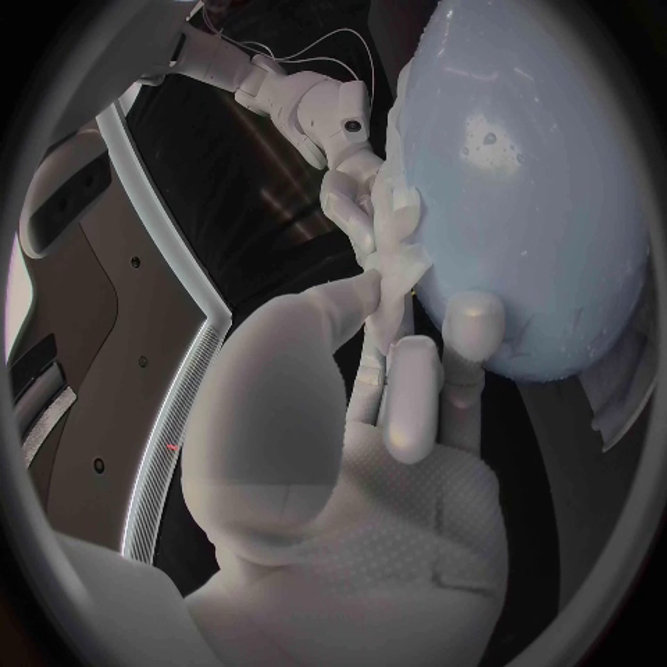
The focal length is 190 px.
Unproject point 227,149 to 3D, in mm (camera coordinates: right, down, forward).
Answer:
(-612, -835, 771)

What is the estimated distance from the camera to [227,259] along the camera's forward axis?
49.07 inches

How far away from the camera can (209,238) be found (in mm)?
1129

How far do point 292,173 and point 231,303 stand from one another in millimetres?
1069

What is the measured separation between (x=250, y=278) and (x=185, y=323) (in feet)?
1.872

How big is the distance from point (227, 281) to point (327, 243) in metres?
0.869

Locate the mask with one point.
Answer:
(403, 257)

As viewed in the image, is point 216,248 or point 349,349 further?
point 216,248

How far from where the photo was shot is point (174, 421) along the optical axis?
0.991 metres

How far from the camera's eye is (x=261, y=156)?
817 mm

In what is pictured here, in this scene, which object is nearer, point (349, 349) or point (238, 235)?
point (349, 349)

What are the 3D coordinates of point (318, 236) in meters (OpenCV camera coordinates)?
(-0.105, -0.488, 1.128)

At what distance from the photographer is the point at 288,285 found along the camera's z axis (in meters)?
1.358

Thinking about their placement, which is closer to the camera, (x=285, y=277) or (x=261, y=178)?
(x=261, y=178)

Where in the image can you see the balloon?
(535, 196)

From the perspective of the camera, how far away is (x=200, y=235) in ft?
3.639

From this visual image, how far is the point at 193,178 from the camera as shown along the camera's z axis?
0.848m

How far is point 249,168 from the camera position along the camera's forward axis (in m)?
0.855

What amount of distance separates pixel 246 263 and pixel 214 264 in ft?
0.975
